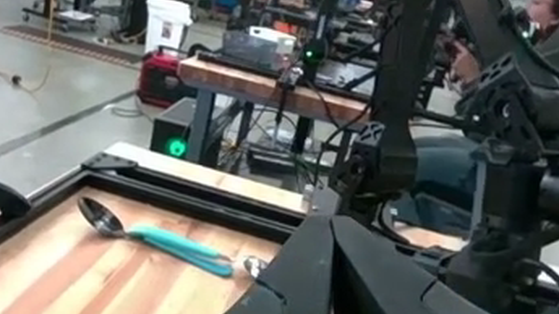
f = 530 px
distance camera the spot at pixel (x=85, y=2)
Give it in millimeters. 5254 millimeters
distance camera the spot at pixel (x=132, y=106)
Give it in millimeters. 3941 millimeters
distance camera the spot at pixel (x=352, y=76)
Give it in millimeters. 1882 millimeters
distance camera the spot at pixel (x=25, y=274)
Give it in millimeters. 513 millimeters
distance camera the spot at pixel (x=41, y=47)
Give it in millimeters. 4903 millimeters
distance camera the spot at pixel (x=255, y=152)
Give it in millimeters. 2763 millimeters
